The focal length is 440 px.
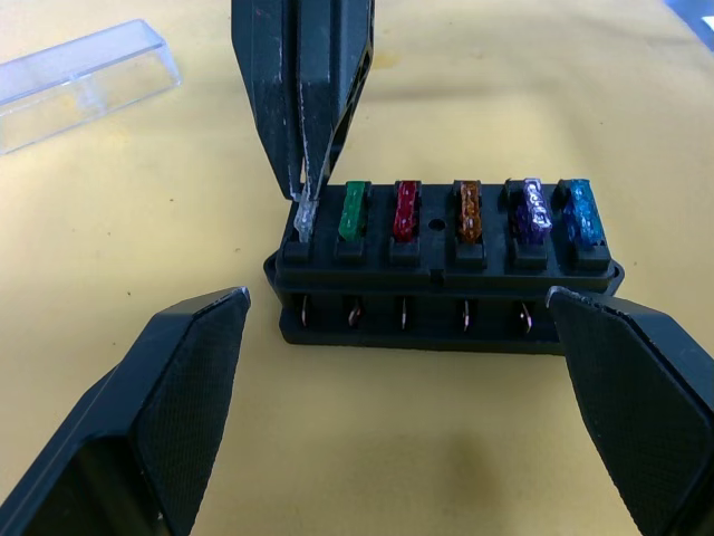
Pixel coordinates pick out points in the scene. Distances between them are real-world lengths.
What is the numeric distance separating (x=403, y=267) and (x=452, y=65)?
0.152 m

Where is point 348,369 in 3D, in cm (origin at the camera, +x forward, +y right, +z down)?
(13.2, -0.2, 3.1)

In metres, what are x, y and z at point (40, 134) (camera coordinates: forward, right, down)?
(0.209, -0.153, -0.064)

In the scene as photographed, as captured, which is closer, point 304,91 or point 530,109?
point 304,91

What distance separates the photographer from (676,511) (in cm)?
6.2

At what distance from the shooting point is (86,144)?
20.3 cm

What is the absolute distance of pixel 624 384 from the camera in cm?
7.2

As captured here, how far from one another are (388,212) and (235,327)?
0.060m

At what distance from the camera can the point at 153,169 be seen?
0.622ft

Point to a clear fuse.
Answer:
[304,217]

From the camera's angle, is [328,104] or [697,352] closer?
[697,352]

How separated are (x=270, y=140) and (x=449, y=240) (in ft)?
0.183

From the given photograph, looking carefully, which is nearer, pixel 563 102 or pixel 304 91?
pixel 304 91

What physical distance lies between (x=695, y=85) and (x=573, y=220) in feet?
0.488

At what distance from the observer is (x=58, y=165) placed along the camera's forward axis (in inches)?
7.72

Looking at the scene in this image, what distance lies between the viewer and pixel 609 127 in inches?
7.40

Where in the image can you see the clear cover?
(79, 79)

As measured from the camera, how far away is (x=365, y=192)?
132 millimetres

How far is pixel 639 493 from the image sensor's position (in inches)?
2.68
